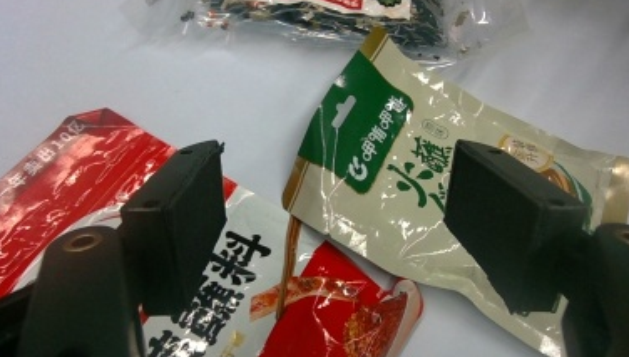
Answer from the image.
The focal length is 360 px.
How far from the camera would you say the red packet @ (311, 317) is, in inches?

6.1

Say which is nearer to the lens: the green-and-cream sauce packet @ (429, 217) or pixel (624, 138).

green-and-cream sauce packet @ (429, 217)

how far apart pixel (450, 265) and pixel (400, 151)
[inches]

2.7

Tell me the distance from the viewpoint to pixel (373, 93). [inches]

8.4

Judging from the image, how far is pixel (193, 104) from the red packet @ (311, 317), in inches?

5.9

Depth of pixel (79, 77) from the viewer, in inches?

9.2

